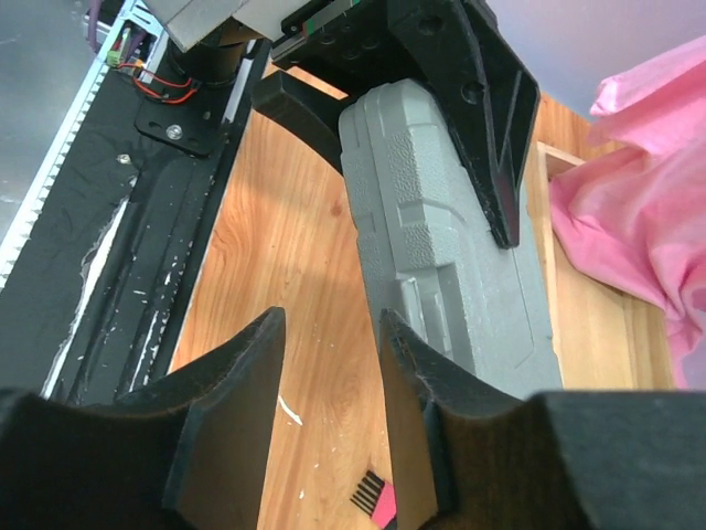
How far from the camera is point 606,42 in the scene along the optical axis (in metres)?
0.651

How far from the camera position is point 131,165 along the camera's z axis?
0.375 meters

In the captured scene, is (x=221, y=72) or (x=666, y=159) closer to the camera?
(x=221, y=72)

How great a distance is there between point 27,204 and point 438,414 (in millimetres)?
385

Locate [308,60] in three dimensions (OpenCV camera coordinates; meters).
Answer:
(-0.017, -0.082, 0.173)

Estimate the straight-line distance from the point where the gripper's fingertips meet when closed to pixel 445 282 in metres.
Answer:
0.049

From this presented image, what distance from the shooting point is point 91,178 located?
0.357m

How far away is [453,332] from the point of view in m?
0.169

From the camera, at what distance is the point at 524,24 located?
647 mm

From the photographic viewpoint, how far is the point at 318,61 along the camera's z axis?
0.569ft

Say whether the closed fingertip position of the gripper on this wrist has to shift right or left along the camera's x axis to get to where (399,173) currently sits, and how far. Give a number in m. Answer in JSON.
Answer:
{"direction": "right", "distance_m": 0.026}

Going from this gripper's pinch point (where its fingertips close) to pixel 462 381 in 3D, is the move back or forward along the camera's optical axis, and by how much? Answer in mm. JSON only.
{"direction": "back", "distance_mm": 65}

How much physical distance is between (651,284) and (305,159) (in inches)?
20.04

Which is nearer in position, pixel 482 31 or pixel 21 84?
pixel 482 31

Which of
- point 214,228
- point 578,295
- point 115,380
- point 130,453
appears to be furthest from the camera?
point 578,295

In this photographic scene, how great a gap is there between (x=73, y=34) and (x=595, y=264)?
666mm

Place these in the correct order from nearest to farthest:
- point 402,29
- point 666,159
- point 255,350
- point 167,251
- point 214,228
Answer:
1. point 255,350
2. point 402,29
3. point 167,251
4. point 214,228
5. point 666,159

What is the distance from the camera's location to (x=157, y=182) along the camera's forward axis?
15.10 inches

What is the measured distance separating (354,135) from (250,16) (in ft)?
0.195

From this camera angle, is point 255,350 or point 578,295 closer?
point 255,350

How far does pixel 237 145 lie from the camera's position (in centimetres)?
42.9

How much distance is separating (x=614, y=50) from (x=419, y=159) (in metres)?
0.690

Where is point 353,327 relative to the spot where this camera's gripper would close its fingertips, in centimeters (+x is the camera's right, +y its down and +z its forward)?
(1.0, 4.7, 28.7)

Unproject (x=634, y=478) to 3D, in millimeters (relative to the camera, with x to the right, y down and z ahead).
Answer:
(20, 15, 30)

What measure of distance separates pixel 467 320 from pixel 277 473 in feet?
0.908

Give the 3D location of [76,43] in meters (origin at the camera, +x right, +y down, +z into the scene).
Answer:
(-0.245, -0.195, 0.380)

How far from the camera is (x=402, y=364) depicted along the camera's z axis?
0.093 m
